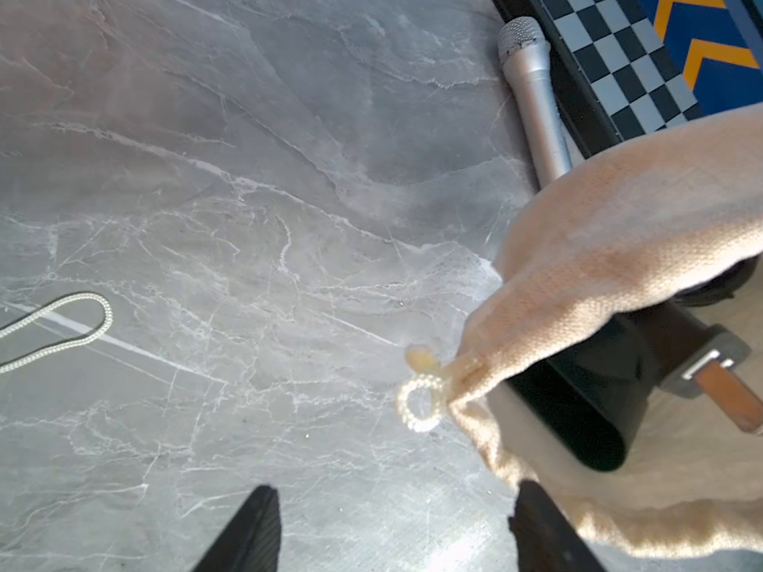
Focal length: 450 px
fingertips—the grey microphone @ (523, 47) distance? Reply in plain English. Right now, the grey microphone @ (523, 47) is 419 millimeters from the gripper tips.
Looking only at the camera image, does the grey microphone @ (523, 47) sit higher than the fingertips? Yes.
